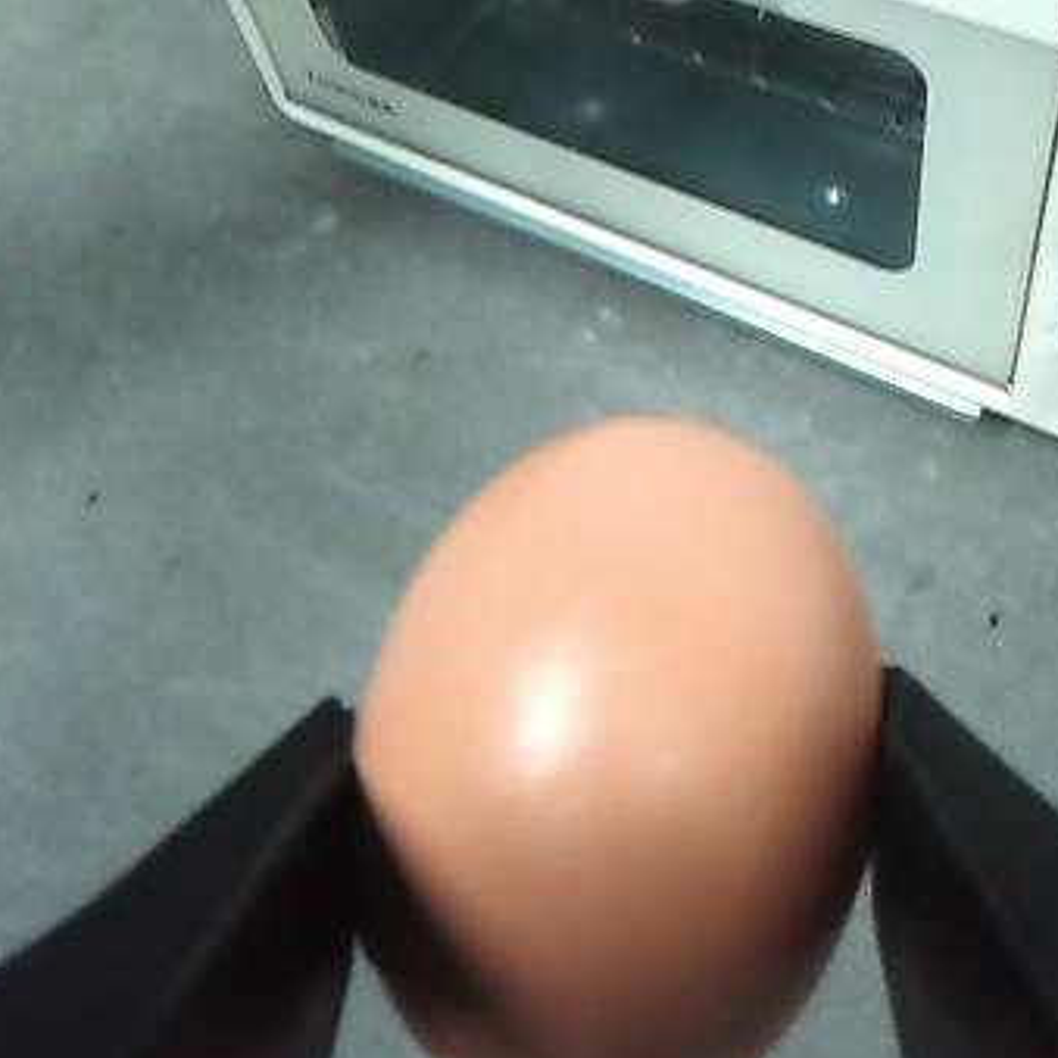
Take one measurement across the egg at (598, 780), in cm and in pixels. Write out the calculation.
Physical span ~ 3.8 cm
Opposite edges: (360, 780), (869, 780)
Span in pixels = 869 - 360 = 509 px
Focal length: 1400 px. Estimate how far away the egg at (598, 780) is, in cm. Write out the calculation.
Depth = focal length * physical span / span in pixels = 1400 * 3.8 / 509 = 10.5 cm
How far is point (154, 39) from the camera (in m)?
0.619
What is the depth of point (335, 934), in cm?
10.5
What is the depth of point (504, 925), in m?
0.097
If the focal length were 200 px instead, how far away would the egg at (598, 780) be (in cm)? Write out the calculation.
Depth = focal length * physical span / span in pixels = 200 * 3.8 / 509 = 1.5 cm
